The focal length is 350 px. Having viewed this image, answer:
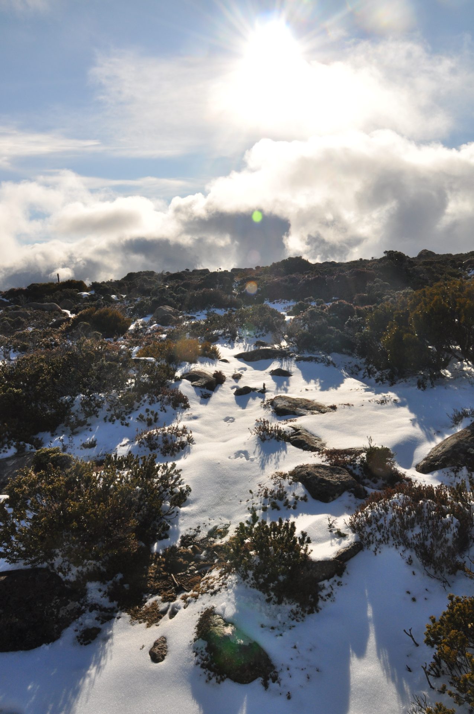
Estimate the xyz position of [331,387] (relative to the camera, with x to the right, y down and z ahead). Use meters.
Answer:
(3.37, 1.08, 12.43)

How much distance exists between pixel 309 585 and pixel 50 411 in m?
8.42

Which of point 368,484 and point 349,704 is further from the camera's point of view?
point 368,484

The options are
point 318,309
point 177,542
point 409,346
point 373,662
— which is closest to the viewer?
point 373,662

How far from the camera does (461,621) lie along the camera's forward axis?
129 inches

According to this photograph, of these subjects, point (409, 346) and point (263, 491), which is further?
point (409, 346)

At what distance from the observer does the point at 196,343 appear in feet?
48.0

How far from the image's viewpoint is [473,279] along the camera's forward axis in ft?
39.4

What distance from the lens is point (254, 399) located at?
11531 millimetres

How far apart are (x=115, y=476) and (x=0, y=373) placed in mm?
6771

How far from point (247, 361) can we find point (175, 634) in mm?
11432

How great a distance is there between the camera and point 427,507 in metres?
5.13

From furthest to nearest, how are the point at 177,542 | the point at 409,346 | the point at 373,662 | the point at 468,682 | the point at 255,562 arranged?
the point at 409,346 > the point at 177,542 > the point at 255,562 > the point at 373,662 > the point at 468,682

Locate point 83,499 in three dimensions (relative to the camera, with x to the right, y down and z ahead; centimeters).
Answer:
(-231, 215, 524)

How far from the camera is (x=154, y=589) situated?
505 centimetres

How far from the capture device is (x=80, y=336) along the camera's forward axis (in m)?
16.8

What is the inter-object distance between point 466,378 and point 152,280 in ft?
117

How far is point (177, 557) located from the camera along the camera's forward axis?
18.1ft

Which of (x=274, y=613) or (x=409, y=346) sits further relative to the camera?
(x=409, y=346)

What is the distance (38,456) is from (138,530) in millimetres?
3189

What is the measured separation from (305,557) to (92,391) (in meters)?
8.35

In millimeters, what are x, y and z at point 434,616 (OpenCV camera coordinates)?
(2135, 2809, 3756)

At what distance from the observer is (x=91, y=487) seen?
221 inches
